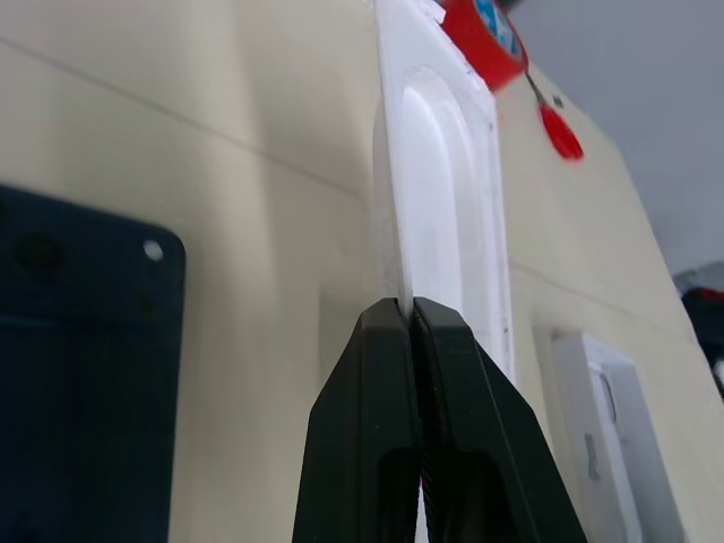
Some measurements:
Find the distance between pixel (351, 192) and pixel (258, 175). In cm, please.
6.1 cm
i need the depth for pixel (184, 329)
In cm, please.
16.7 cm
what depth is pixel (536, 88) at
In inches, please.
23.3 in
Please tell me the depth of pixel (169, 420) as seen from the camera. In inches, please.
5.5 in
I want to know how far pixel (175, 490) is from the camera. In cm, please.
14.3 cm
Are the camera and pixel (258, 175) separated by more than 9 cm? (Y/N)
Y
